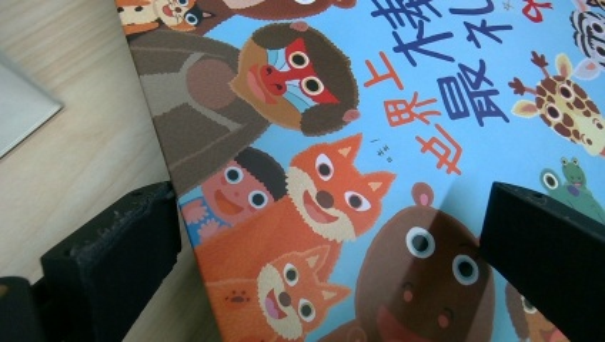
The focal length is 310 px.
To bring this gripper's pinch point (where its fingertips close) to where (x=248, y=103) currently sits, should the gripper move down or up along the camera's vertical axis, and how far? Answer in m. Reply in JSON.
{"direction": "up", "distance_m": 0.027}

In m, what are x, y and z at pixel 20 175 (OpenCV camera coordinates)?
(-0.099, 0.002, 0.108)

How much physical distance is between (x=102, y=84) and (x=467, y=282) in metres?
0.149

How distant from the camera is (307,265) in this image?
8.0cm

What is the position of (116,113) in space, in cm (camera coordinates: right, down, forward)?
(-7.4, -2.3, 12.2)

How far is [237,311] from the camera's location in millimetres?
74

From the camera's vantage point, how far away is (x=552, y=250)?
6.8cm

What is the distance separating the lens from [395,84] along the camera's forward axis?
0.103m

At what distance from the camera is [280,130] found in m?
0.090

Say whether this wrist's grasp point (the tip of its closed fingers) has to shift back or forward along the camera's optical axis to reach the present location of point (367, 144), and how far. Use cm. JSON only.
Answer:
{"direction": "back", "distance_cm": 1.9}

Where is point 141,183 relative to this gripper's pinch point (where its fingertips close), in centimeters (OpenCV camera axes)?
(-7.0, -0.3, 0.3)

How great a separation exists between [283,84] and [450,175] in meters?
0.059

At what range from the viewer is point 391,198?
90 millimetres

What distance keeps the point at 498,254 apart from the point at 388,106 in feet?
0.174

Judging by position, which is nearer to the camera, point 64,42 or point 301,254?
point 301,254

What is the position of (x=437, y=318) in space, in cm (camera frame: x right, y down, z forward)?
(3.6, 4.0, 8.3)

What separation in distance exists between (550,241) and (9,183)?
6.36 inches

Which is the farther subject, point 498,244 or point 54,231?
point 54,231

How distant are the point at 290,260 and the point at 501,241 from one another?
0.056m

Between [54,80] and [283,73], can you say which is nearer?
[283,73]

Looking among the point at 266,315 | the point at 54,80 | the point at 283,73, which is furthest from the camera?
the point at 54,80

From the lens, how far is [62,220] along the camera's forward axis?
107mm

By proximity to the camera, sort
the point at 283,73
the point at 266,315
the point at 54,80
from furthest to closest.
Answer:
the point at 54,80 → the point at 283,73 → the point at 266,315

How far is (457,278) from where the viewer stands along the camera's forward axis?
0.087 metres

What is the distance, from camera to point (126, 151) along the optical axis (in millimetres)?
119

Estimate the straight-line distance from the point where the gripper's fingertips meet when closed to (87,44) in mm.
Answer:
117
